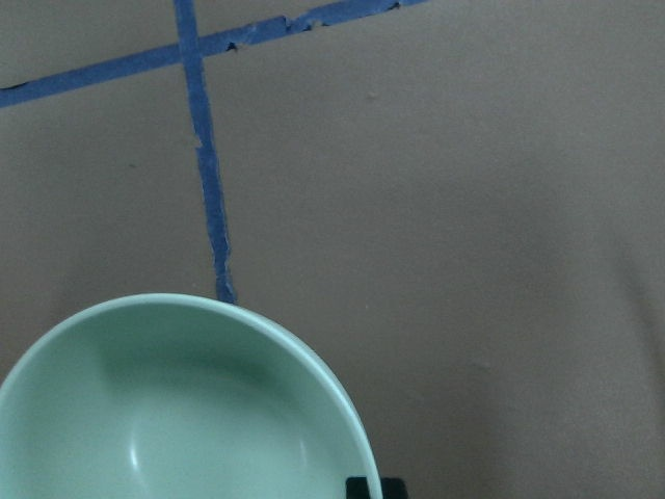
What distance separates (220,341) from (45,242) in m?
0.119

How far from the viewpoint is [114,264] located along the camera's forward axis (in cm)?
23.1

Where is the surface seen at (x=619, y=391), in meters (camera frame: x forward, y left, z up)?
(0.194, -0.116, -0.058)

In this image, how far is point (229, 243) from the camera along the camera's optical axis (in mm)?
222

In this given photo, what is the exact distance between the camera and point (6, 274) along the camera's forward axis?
0.240 meters

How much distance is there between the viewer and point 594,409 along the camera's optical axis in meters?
0.195

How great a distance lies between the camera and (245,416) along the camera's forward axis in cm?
19.5

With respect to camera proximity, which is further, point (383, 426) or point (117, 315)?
point (383, 426)

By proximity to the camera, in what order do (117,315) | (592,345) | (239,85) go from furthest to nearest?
(239,85), (592,345), (117,315)

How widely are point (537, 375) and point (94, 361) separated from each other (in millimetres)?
177

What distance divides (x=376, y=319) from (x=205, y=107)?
0.416 ft

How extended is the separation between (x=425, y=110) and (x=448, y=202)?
0.041m

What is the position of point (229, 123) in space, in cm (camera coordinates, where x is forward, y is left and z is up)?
(22.4, 4.9, 5.8)

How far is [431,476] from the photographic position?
0.204 metres

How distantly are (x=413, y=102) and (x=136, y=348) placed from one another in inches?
6.03

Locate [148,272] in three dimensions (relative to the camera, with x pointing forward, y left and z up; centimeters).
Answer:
(22.8, 8.8, -1.2)

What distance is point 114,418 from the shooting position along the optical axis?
19.3cm

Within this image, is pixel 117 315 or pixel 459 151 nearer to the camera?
pixel 117 315

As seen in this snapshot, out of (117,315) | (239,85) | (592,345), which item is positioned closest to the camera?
(117,315)

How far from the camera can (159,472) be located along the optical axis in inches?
7.76

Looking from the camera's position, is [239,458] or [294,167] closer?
[239,458]

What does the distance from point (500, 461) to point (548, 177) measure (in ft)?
0.394

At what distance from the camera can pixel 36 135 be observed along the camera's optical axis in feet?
0.787
